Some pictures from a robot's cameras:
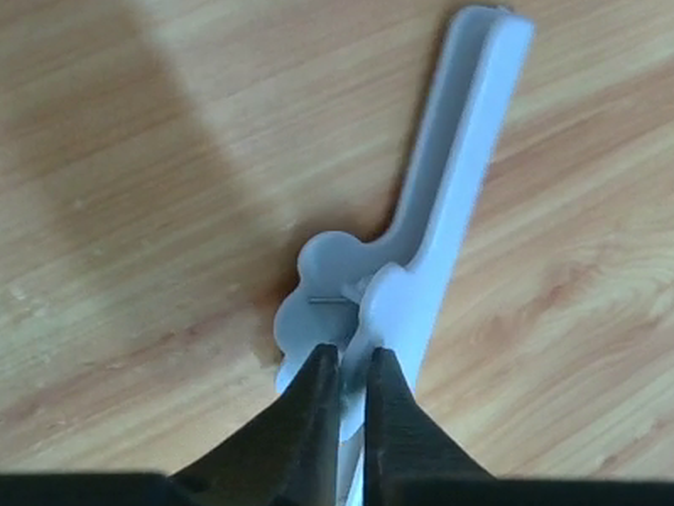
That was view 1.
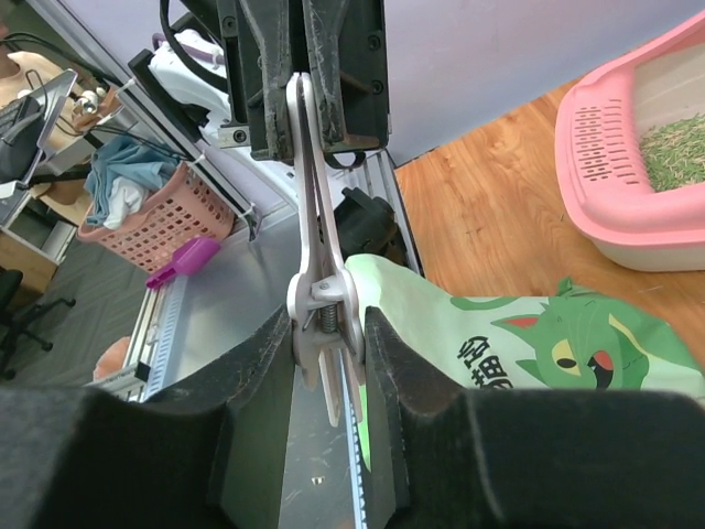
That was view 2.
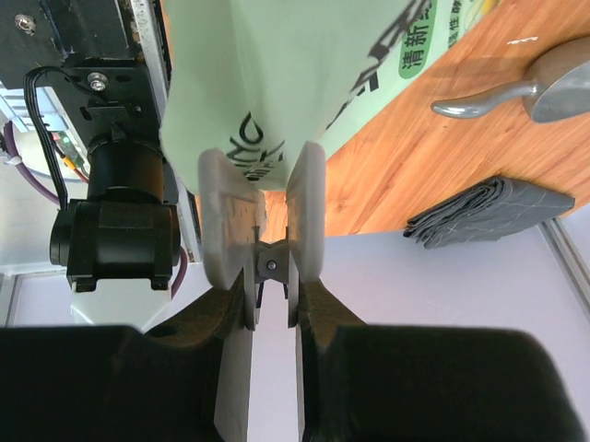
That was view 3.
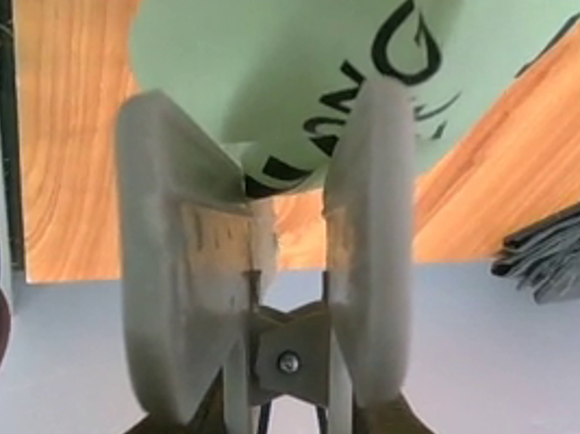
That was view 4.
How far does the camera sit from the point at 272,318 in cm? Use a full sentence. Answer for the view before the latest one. The depth of the point at 272,318 is 58.3 centimeters.
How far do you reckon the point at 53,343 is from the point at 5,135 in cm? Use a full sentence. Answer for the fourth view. Measured point to point, the point at 53,343 and the point at 5,135 are 21.4 centimeters apart.
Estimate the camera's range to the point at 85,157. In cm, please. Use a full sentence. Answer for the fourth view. The photo places the point at 85,157 at a depth of 44.3 centimeters.
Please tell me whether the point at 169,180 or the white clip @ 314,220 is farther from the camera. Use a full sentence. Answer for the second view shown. Checking the point at 169,180 against the white clip @ 314,220, the farther from the camera turns out to be the point at 169,180.
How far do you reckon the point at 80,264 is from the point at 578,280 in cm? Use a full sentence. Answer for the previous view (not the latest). From the point at 80,264 to the point at 578,280 it is 84.5 centimeters.
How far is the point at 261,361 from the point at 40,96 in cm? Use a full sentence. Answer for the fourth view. In the real scene, the point at 261,361 and the point at 40,96 are separated by 29.8 centimeters, point to point.
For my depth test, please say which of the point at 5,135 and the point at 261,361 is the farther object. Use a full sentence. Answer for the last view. Of the point at 5,135 and the point at 261,361, the camera is farther from the point at 5,135.
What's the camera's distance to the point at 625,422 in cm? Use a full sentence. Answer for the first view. The photo places the point at 625,422 at a depth of 26.6 centimeters.
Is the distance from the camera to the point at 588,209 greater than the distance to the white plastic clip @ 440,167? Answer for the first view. yes
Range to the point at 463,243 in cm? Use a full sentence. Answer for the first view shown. The estimated depth of the point at 463,243 from the camera is 17.4 centimeters.
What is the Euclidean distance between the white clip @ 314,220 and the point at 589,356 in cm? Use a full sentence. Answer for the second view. The vector from the white clip @ 314,220 to the point at 589,356 has a length of 26.2 centimeters.
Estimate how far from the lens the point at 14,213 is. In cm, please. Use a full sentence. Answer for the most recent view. From where the picture was taken, the point at 14,213 is about 48.8 centimeters away.
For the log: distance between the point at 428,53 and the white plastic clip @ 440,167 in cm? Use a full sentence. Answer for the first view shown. The vector from the point at 428,53 to the white plastic clip @ 440,167 has a length of 2.5 centimeters.
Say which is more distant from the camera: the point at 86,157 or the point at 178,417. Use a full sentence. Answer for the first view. Ranking the point at 86,157 and the point at 178,417 by depth, the farther comes out as the point at 178,417.
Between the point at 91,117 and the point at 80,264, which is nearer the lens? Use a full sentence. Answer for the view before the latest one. Between the point at 91,117 and the point at 80,264, the nearer to the camera turns out to be the point at 80,264.
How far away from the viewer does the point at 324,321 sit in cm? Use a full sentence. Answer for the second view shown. The point at 324,321 appears at a camera distance of 14.5 centimeters.
